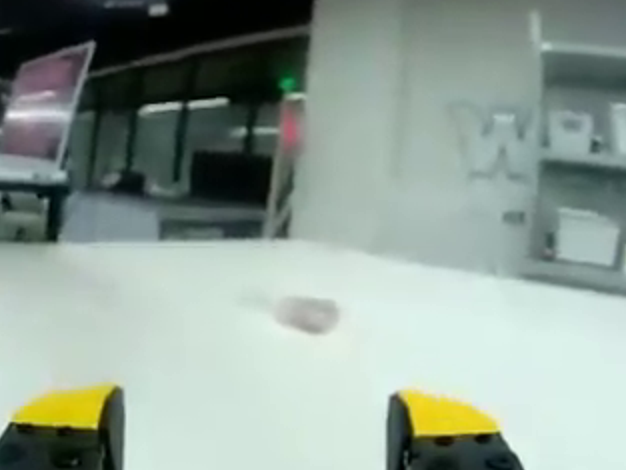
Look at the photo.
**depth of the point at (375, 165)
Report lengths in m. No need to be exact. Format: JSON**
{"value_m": 3.23}

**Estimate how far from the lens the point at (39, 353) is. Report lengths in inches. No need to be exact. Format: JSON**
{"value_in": 11}

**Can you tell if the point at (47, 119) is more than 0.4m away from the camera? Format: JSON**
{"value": true}

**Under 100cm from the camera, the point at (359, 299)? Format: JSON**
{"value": true}

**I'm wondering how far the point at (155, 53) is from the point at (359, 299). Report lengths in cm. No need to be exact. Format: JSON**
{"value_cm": 481}

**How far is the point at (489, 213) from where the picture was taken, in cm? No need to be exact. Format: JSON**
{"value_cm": 152}

